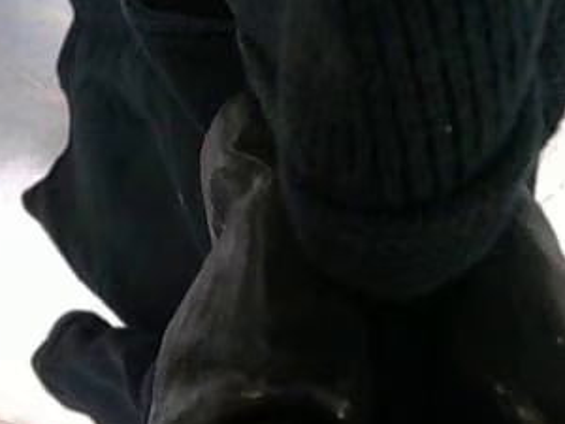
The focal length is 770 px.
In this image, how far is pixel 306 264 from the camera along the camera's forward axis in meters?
0.064

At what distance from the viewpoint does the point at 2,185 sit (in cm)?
61.9

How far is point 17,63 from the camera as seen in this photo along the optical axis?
1.988 feet

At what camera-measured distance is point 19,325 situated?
0.645 m
